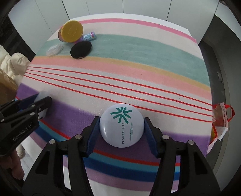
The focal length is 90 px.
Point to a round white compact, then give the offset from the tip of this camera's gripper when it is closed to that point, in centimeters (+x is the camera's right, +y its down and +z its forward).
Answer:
(121,125), offset (0.0, -0.2, -2.4)

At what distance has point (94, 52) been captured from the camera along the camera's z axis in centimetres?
17.9

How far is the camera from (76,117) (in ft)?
0.440

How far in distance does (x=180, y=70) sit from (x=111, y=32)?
194 millimetres

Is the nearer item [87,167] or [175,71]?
[87,167]

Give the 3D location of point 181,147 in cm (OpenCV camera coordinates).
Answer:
(5.5, 4.7, 6.2)

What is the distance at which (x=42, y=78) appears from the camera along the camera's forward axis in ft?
0.553

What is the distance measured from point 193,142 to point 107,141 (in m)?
0.095

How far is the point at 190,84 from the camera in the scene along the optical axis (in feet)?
0.470

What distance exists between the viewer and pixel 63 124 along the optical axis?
0.130m

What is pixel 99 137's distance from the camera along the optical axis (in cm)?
12.2

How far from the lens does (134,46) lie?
0.180 meters

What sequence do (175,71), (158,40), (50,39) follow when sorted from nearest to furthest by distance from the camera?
1. (175,71)
2. (158,40)
3. (50,39)

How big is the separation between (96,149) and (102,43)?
0.213 m

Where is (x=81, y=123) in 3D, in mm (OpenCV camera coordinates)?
(-61, 44, 130)

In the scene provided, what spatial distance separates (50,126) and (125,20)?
0.352m

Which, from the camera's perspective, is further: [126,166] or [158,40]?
[158,40]

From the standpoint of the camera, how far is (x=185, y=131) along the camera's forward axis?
4.56 inches
